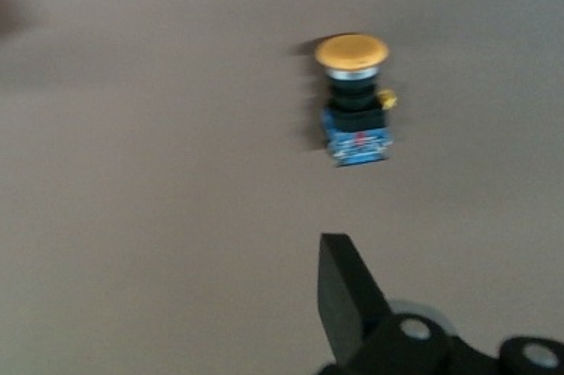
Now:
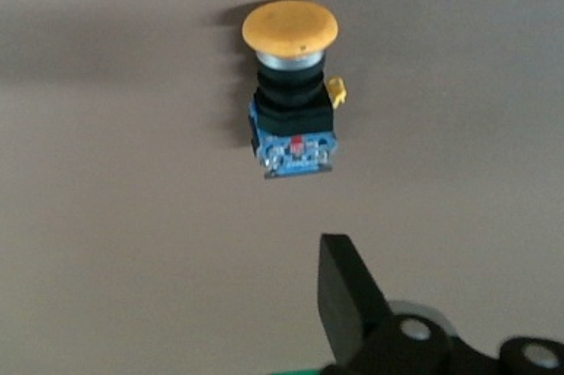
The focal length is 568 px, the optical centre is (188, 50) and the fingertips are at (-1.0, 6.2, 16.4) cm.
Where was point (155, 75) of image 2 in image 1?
[252, 93]
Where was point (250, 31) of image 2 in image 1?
[322, 54]
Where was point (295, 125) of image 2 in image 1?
[358, 123]
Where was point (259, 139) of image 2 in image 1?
[330, 137]
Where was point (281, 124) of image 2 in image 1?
[347, 123]
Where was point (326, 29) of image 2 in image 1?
[379, 51]
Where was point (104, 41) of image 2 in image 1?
[216, 69]
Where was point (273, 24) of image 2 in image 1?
[339, 49]
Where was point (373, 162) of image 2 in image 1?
[417, 159]
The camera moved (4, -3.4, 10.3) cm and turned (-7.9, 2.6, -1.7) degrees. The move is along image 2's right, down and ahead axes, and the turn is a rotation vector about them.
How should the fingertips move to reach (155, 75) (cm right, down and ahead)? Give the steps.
In image 1: (252, 93)
Lens distortion: small
With the camera's turn undone = (252, 93) rotated by (7.9, -2.6, 1.7) degrees = (226, 16)
Disparity in x = 226 − 155 = 71 px
Pixels from centre = 226 − 188 = 38 px
Depth = (focal length × move right − pixels from centre × move ahead) ÷ disparity = (568 × 4 − 38 × 10.3) ÷ 71 = (2272 − 391.4) ÷ 71 = 1880.6 ÷ 71 = 26.5 cm
Right of the camera = (x − centre x) × depth ÷ focal length = (155 − 188) × 26.5 ÷ 568 = -1.5 cm
Down from the camera = (y − centre y) × depth ÷ focal length = (75 − 50) × 26.5 ÷ 568 = 1.2 cm
Offset = (right, down, depth) − fingertips = (-1.5, 1.2, 26.5) − (-1.0, 6.2, 16.4) = (-0.5, -5.0, 10.1) cm
Between the fingers? no
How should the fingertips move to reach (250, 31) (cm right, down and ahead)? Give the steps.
In image 1: (322, 54)
Lens distortion: small
With the camera's turn undone = (322, 54) rotated by (7.9, -2.6, 1.7) degrees = (297, -21)
Disparity in y = -21 − 31 = -52 px
Pixels from centre = -21 − 50 = -71 px
Depth = (focal length × move down − pixels from centre × move ahead) ÷ disparity = (568 × (-3.4) − (-71) × 10.3) ÷ (-52) = (-1931.2 − (-731.3)) ÷ (-52) = -1199.9 ÷ (-52) = 23.1 cm
Right of the camera = (x − centre x) × depth ÷ focal length = (250 − 188) × 23.1 ÷ 568 = 2.5 cm
Down from the camera = (y − centre y) × depth ÷ focal length = (31 − 50) × 23.1 ÷ 568 = -0.8 cm
Offset = (right, down, depth) − fingertips = (2.5, -0.8, 23.1) − (-1.0, 6.2, 16.4) = (3.5, -7.0, 6.7) cm
Between the fingers? no
